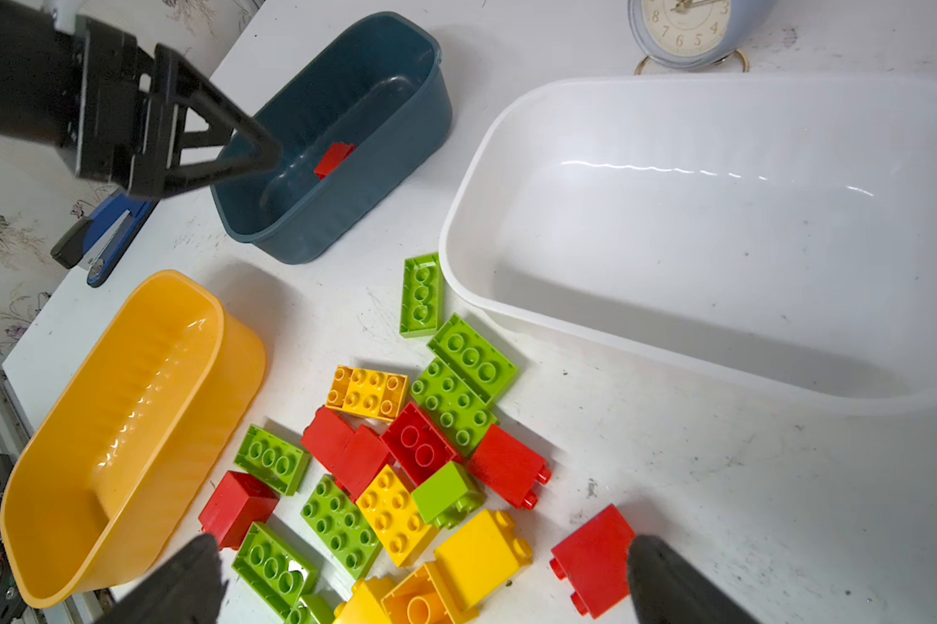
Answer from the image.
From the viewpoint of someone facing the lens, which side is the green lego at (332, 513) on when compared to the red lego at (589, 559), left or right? right
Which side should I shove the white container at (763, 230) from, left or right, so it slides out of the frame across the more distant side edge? right
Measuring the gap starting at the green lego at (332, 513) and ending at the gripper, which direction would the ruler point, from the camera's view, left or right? right
